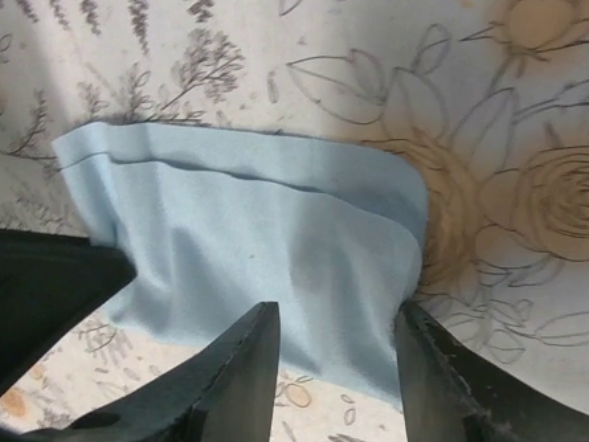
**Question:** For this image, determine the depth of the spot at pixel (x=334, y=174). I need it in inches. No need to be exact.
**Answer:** Approximately 6 in.

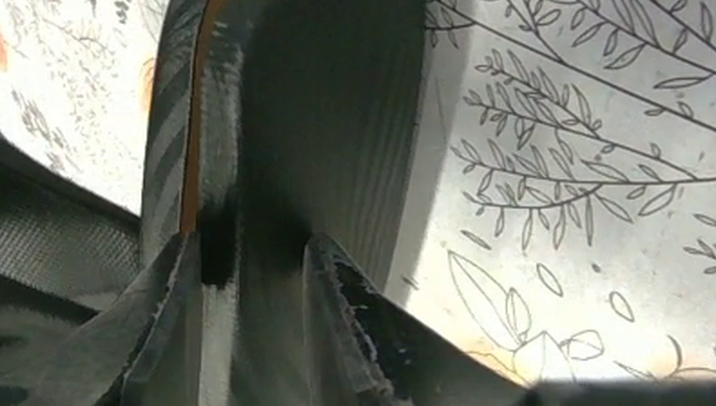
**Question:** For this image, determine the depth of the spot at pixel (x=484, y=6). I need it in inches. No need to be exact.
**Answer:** Approximately 6 in.

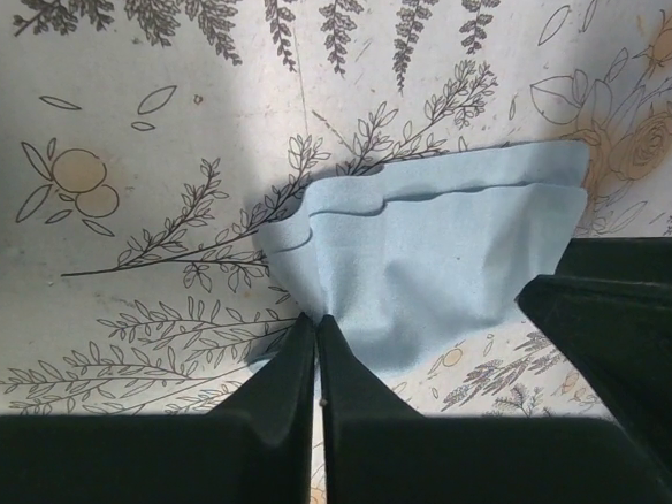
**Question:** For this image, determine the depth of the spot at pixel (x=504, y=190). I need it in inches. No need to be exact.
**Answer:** Approximately 6 in.

